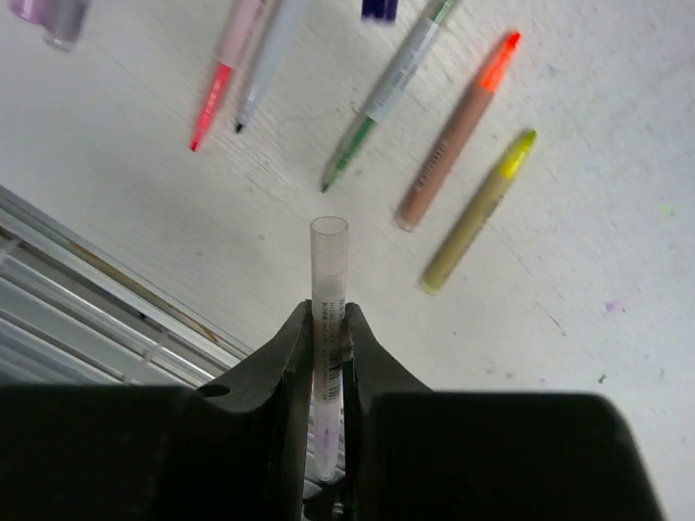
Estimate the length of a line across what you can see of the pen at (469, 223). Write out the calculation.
Physical span ~ 10.7 cm
Edges: (425, 291), (532, 131)
Span in pixels = sqrt((532 - 425)**2 + (291 - 131)**2) = 192 px
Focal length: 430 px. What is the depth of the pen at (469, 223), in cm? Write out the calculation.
Distance = focal length * physical span / span in pixels = 430 * 10.7 / 192 = 24.0 cm
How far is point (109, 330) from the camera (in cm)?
27.3
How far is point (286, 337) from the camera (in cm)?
11.1
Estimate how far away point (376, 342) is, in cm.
10.7
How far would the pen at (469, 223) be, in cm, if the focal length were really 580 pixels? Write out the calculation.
Distance = focal length * physical span / span in pixels = 580 * 10.7 / 192 = 32.3 cm
